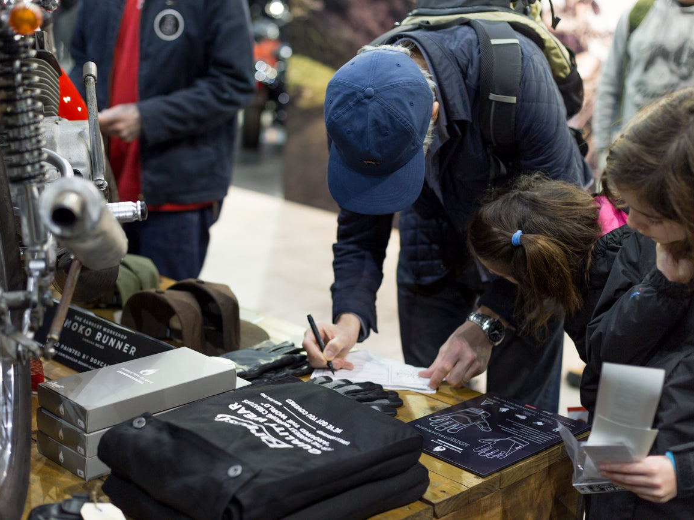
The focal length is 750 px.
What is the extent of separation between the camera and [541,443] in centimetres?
138

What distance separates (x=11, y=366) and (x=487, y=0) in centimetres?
130

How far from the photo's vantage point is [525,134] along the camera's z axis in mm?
1651

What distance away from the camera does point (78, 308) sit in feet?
5.75

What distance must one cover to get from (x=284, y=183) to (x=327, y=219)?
862mm

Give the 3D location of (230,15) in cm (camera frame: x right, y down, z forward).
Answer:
(-39, -82, 251)

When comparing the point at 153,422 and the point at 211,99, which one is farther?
the point at 211,99

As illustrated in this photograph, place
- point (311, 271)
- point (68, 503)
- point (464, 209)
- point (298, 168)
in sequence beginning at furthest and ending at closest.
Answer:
1. point (298, 168)
2. point (311, 271)
3. point (464, 209)
4. point (68, 503)

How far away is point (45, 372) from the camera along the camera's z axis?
166cm

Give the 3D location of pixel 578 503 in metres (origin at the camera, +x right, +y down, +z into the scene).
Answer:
(0.46, 0.49, 1.50)

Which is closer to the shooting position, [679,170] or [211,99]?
[679,170]

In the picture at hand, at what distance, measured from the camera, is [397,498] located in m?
1.14

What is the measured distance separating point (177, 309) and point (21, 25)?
0.88 metres

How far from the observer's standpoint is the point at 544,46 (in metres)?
1.76

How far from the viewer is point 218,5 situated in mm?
2505

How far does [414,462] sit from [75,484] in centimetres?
55

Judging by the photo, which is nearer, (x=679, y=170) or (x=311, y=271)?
(x=679, y=170)

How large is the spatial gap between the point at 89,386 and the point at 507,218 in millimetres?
861

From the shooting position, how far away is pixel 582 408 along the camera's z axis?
1.69 meters

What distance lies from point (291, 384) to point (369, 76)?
624 millimetres

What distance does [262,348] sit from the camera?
1754 millimetres

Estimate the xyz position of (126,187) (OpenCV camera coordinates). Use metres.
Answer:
(-0.77, -0.26, 2.62)

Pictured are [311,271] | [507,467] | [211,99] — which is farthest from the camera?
[311,271]
